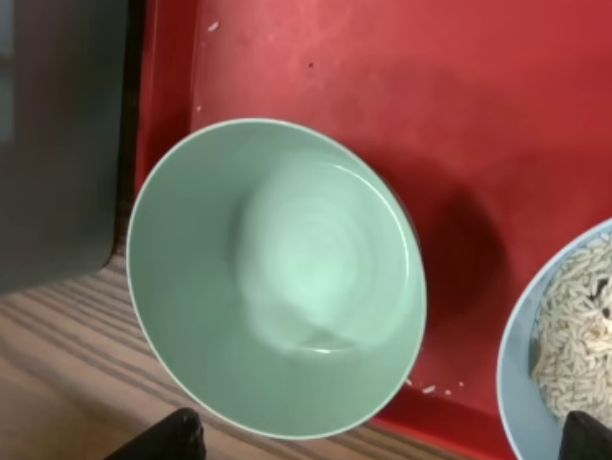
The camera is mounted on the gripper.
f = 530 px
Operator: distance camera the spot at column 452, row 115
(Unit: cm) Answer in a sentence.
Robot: The z-distance from the camera to the spot at column 452, row 115 is 19.9 cm.
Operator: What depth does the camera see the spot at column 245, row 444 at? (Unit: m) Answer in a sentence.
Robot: Along the camera's viewing axis, the spot at column 245, row 444 is 0.277 m out.
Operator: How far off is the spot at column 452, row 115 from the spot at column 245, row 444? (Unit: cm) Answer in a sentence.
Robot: The Euclidean distance from the spot at column 245, row 444 to the spot at column 452, row 115 measures 19.3 cm.
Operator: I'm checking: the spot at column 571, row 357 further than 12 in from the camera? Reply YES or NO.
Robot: NO.
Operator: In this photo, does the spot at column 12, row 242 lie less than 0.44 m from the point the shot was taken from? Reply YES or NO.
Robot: YES.
